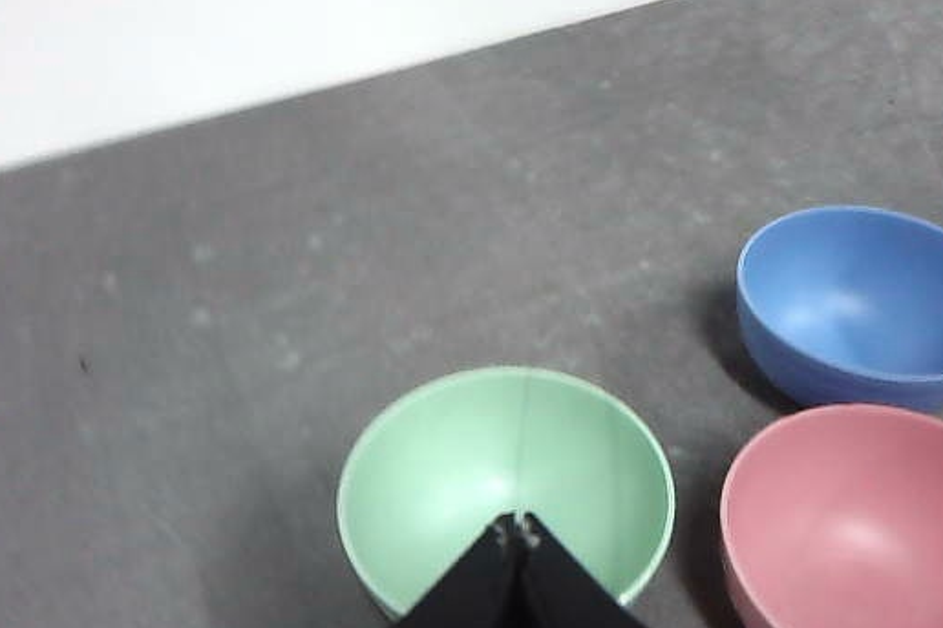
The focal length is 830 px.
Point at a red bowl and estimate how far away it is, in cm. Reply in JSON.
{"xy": [907, 563], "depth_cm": 40.9}
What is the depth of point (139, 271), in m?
0.593
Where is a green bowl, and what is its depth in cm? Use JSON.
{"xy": [476, 446], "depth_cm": 43.2}
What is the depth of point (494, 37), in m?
0.835
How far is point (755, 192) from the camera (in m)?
0.646
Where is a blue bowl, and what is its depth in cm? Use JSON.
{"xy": [865, 303], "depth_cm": 53.1}
